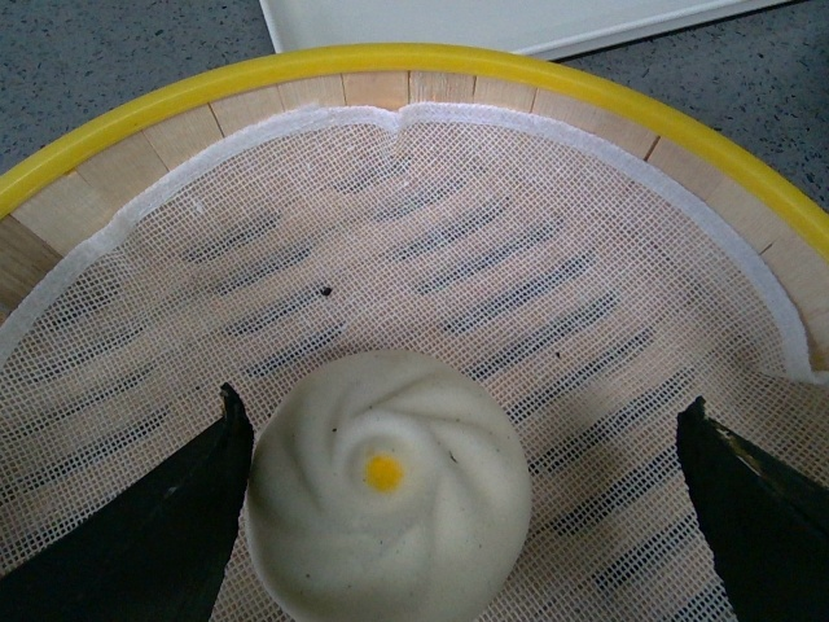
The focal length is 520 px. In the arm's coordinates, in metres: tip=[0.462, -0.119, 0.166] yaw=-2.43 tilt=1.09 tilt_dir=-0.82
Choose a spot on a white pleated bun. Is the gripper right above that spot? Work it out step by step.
White pleated bun: pixel (386, 482)
Going straight down, the gripper lands at: (459, 427)
Gap right in the image ≈ -0.013 m
Gap up in the image ≈ -0.014 m
Image right, in the arm's axes = (cos(yaw), sin(yaw)) = (cos(-2.43), sin(-2.43)) = (-0.757, -0.653)
Image up, in the arm's axes = (-sin(yaw), cos(yaw)) = (0.653, -0.757)
Move = gap right × image right + gap up × image up = -0.013 × (-0.757, -0.653) + (-0.014) × (0.653, -0.757) = (0.001, 0.019) m
New position = tip + move = (0.462, -0.119) + (0.001, 0.019) = (0.463, -0.100) m
Length of the move = √(0.001² + 0.019²) = 0.019 m
Lined up (within 0.02 m)? 0.019 < 0.02, so yes
